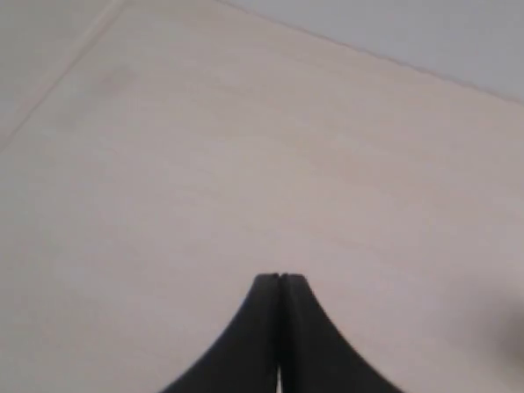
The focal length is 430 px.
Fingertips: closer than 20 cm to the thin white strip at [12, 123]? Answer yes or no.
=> no
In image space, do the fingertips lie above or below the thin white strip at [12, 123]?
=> below
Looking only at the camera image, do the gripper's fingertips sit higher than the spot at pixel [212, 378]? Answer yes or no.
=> yes
